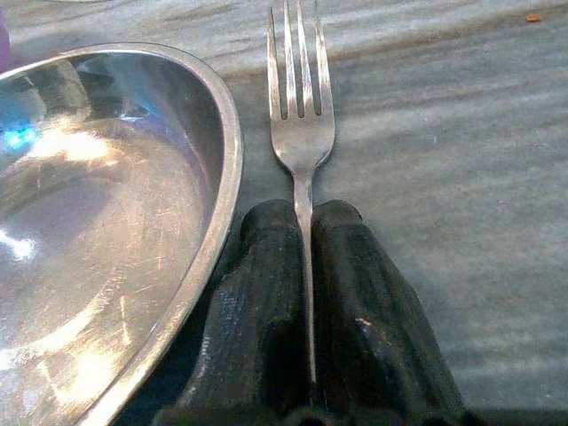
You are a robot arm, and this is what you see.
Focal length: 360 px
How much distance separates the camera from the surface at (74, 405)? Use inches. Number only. 3.4
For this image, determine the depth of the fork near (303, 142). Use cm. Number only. 12.5
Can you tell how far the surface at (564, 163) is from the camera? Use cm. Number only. 9.9
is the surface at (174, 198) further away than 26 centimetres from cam no
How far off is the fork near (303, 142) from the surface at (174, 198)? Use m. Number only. 0.048
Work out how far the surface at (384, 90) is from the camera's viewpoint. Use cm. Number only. 13.0
